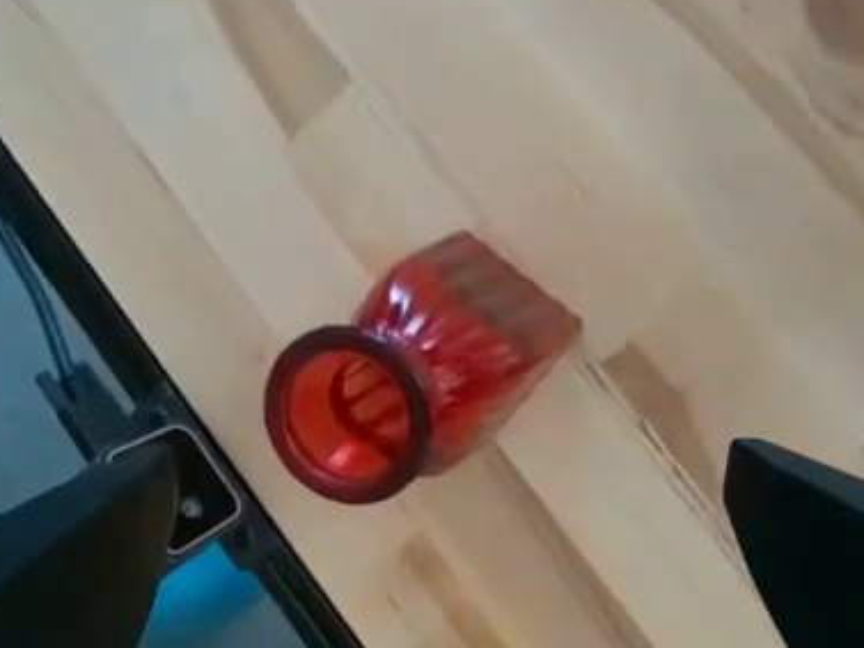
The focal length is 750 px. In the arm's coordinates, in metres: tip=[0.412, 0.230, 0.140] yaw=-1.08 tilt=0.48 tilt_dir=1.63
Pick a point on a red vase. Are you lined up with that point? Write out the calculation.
Red vase: pixel (397, 388)
Going straight down, the gripper lands at: (608, 337)
Offset right in the image ~ -0.024 m
Offset up in the image ~ 0.004 m
Image right, in the arm's axes = (cos(yaw), sin(yaw)) = (cos(-1.08), sin(-1.08)) = (0.471, -0.882)
Image up, in the arm's axes = (-sin(yaw), cos(yaw)) = (0.882, 0.471)
Move = offset right * image right + offset up * image up = -0.024 * (0.471, -0.882) + 0.004 * (0.882, 0.471) = (-0.008, 0.023) m
New position = tip + move = (0.412, 0.230) + (-0.008, 0.023) = (0.404, 0.253) m
Length of the move = sqrt((-0.008)**2 + 0.023**2) = 0.024 m
Lined up (within 0.02 m)? 0.024 >= 0.02, so no
